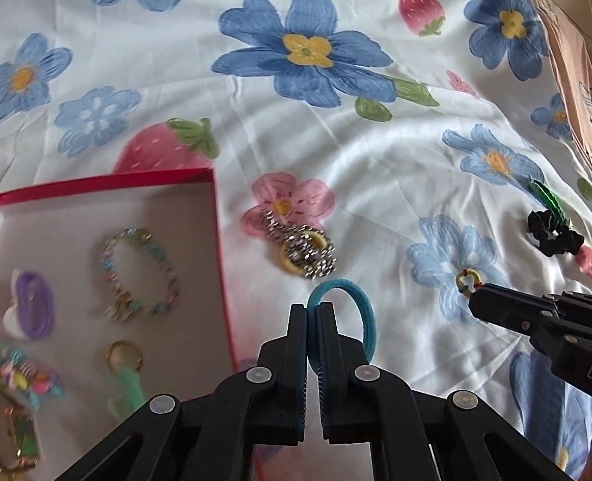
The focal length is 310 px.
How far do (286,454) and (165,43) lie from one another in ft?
1.56

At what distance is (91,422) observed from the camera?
0.436 feet

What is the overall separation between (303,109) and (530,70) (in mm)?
593

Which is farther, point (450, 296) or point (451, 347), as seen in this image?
point (450, 296)

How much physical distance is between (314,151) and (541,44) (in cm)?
68.5

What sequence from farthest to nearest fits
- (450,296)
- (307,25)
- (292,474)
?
(307,25) > (450,296) > (292,474)

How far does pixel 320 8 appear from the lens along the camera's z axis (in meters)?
0.41

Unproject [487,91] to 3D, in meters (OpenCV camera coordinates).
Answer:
(0.414, -0.322, 0.534)

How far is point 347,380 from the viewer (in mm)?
77

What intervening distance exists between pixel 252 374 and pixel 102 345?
0.14 metres

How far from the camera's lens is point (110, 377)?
15.2 centimetres

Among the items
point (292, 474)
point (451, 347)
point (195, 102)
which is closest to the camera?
point (292, 474)

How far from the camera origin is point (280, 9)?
1.283 feet

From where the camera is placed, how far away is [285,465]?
143 millimetres

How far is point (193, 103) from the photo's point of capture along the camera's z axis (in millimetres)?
316

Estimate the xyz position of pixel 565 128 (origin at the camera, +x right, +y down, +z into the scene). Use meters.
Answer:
(0.604, -0.250, 0.479)

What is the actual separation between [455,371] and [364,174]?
7.60 inches

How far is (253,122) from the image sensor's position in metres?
0.31

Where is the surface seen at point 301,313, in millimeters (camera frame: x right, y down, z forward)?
(2, 27, 114)

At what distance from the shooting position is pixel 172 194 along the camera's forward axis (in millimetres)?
223

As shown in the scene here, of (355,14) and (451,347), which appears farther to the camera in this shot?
(355,14)

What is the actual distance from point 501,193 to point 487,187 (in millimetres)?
21
